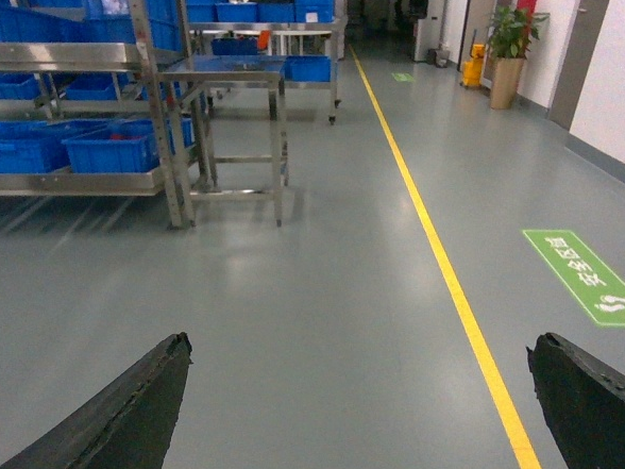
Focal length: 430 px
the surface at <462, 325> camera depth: 1.59 meters
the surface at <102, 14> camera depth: 2.11 meters
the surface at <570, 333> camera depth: 1.55 meters
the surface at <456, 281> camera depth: 1.84 meters
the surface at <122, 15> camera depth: 2.10 meters
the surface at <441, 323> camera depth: 1.60 meters
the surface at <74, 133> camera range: 2.29 meters
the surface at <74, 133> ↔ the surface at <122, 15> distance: 0.65 meters
